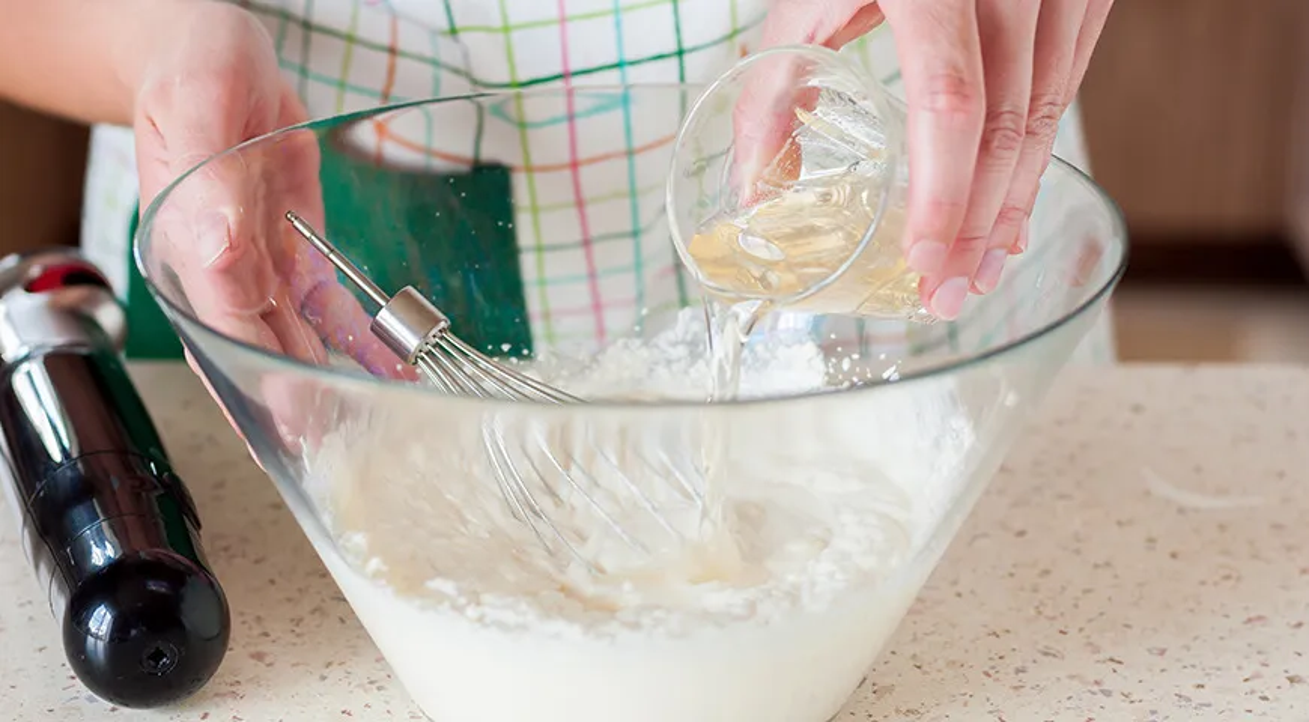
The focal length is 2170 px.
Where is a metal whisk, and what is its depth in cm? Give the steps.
Location: (536, 452)
Edge pixels: (286, 217), (680, 542)
Size in the image = sqrt((680 - 286)**2 + (542 - 217)**2) = 511 px
Actual size ~ 13.0 cm
Depth = focal length * actual size / size in the image = 2170 * 13.0 / 511 = 55.2 cm
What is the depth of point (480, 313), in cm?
65.3
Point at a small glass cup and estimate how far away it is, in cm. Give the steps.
Location: (795, 190)
Edge pixels: (741, 60), (852, 313)
Size in the image = sqrt((852 - 741)**2 + (313 - 60)**2) = 276 px
Actual size ~ 7.2 cm
Depth = focal length * actual size / size in the image = 2170 * 7.2 / 276 = 56.6 cm
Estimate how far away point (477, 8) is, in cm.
72.2
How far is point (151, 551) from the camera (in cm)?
54.2
